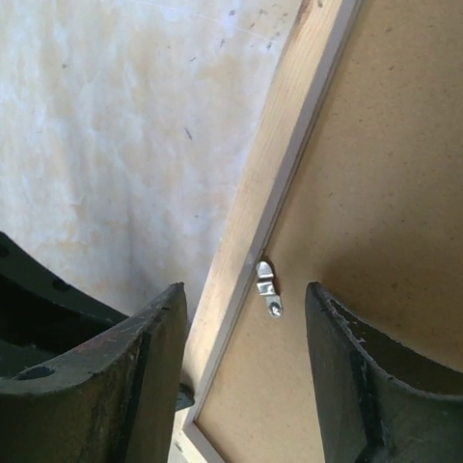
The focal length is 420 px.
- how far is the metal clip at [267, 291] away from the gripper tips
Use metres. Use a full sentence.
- From the fingertips, the distance to the metal clip at [267, 291] comes to 0.020 m.
